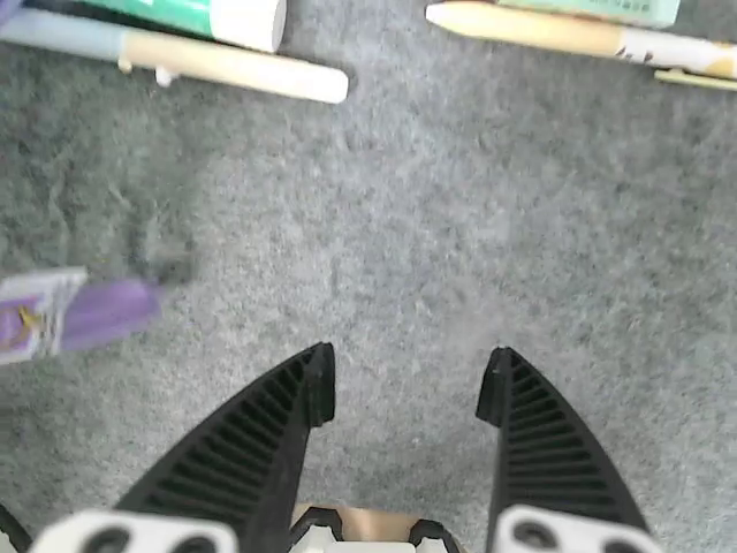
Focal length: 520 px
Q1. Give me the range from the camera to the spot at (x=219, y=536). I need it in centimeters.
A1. Roughly 7.1 cm.

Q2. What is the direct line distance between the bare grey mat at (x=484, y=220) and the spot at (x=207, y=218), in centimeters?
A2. Around 11.3 cm, point to point.

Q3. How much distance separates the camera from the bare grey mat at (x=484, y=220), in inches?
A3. Roughly 8.3 in from the viewpoint.

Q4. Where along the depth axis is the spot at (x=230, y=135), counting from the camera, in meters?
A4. It's 0.204 m away.

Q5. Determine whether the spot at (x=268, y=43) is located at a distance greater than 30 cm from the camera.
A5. No

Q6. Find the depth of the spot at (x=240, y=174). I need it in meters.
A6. About 0.208 m.

